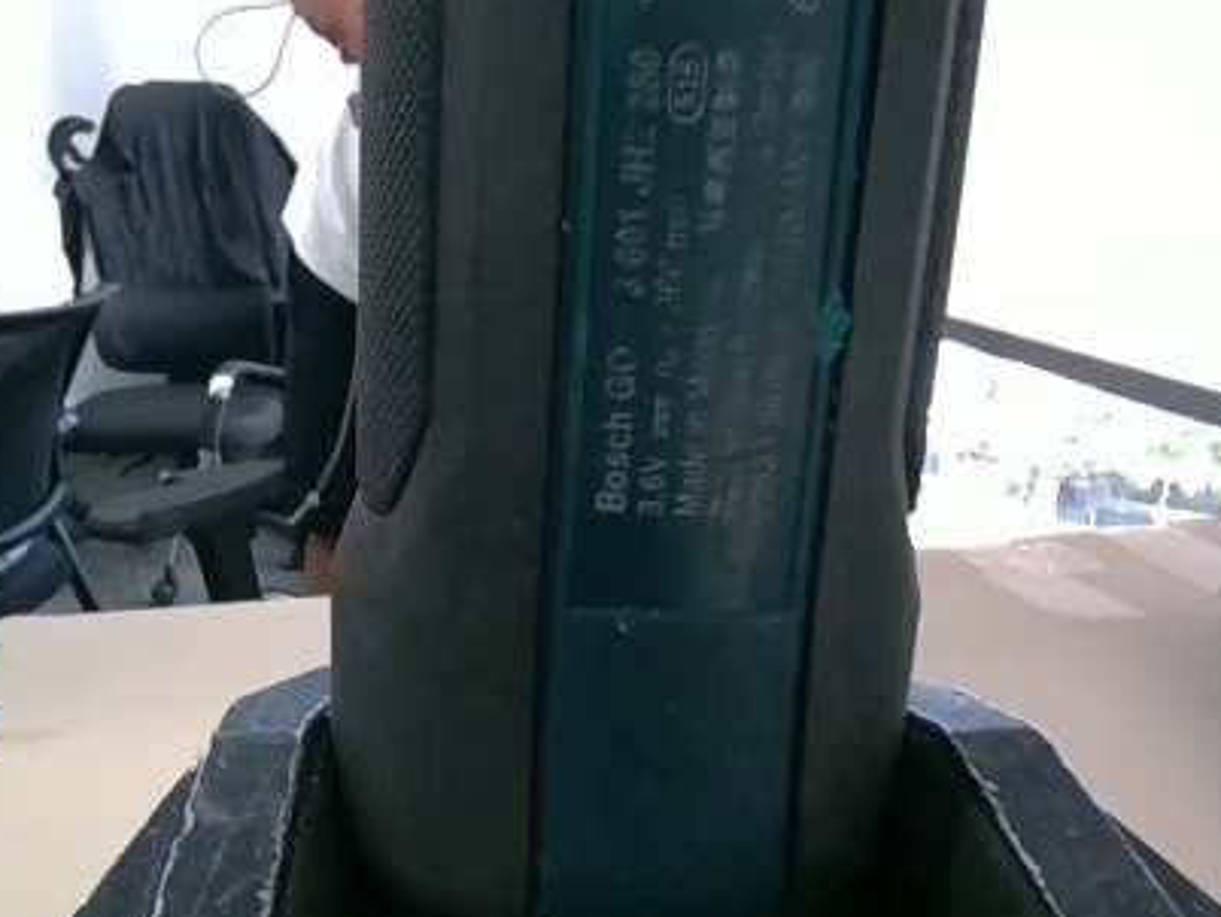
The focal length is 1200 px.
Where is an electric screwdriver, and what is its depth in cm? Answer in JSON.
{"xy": [666, 147], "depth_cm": 5.8}
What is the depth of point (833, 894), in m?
0.073
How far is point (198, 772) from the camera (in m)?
0.073
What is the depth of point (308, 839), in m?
0.069
